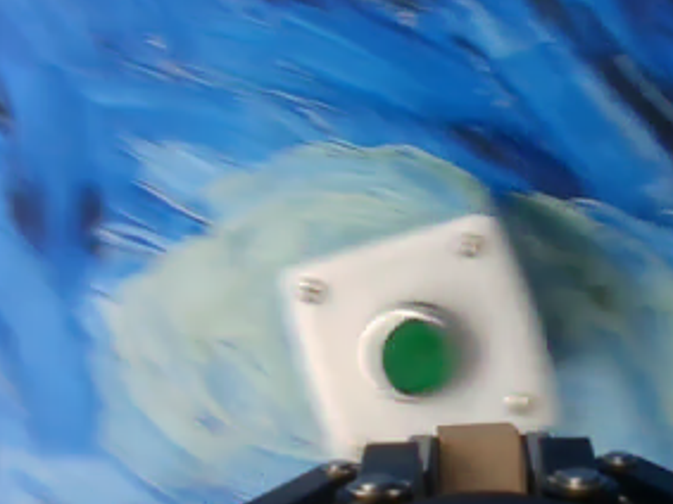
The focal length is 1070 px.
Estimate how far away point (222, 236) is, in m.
0.397
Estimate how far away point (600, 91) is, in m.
0.389
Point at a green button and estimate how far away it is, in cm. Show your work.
Pixel: (414, 345)
Edge pixels: (391, 331), (443, 383)
Apparent span = sqrt((443 - 391)**2 + (383 - 331)**2) = 74 px
Actual span ~ 2.1 cm
Depth = focal length * actual span / apparent span = 1070 * 2.1 / 74 = 30.4 cm
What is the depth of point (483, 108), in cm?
39.1
